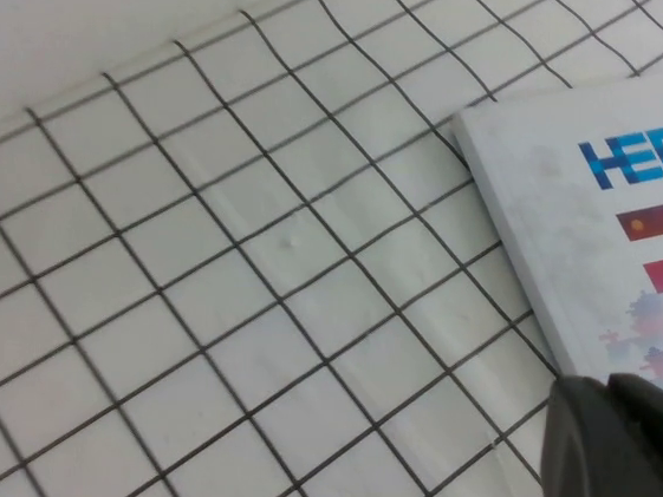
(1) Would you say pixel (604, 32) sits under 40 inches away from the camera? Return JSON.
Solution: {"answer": true}
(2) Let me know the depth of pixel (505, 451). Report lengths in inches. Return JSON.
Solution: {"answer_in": 14.6}
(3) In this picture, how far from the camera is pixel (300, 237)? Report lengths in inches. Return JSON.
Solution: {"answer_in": 16.4}
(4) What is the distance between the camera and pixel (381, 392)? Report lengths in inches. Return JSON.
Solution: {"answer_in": 14.9}
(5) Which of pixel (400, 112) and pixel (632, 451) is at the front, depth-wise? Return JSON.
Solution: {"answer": "pixel (632, 451)"}
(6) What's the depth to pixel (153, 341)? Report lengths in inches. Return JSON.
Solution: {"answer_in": 14.8}
